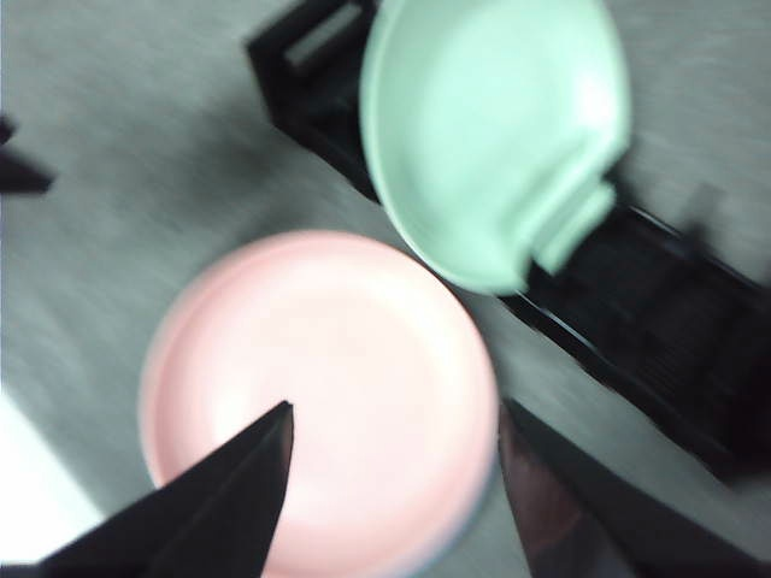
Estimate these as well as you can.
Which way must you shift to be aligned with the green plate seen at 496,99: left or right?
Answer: right
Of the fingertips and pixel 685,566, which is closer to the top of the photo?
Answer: the fingertips
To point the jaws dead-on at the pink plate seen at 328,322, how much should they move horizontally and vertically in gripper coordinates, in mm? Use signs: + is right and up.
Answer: [-46, -83]
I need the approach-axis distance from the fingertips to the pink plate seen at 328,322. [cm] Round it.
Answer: 23
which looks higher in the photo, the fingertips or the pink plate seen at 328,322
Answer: the pink plate seen at 328,322
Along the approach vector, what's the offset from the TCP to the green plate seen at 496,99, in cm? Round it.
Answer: 26
